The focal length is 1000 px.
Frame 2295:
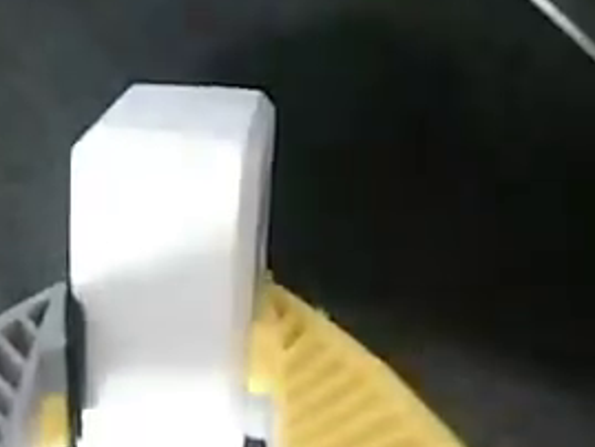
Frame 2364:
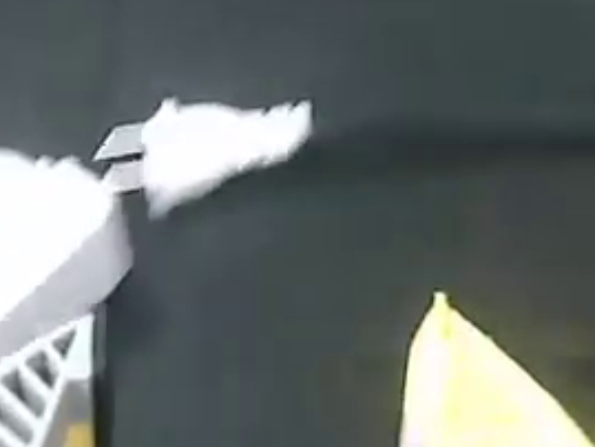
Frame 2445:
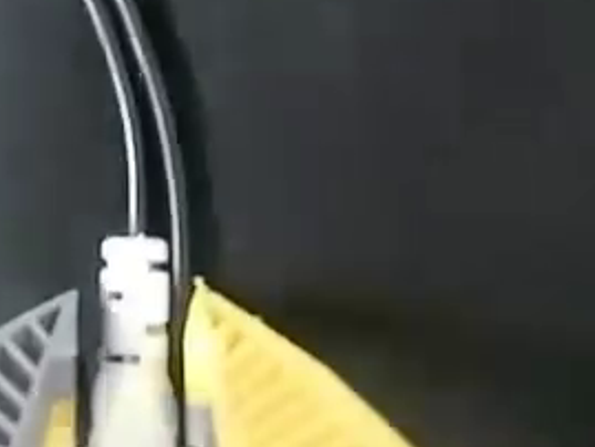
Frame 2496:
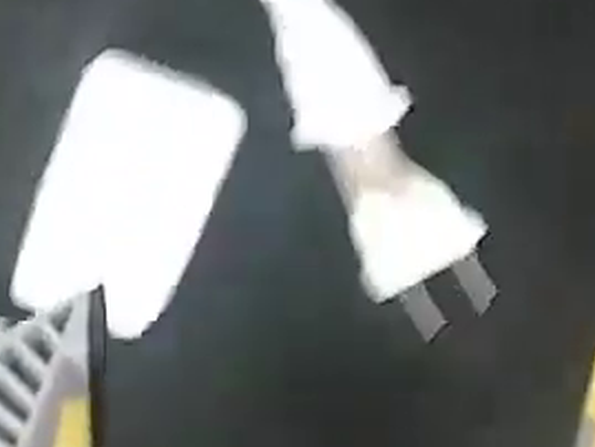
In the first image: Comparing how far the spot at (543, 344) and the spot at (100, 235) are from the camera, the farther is the spot at (543, 344).
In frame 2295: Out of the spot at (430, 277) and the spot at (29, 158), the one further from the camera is the spot at (29, 158).
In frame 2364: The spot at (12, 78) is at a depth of 35 centimetres.
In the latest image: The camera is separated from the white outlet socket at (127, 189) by 21 centimetres.
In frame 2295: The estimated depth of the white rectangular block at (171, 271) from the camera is 12 centimetres.
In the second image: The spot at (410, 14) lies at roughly 33 centimetres from the camera.
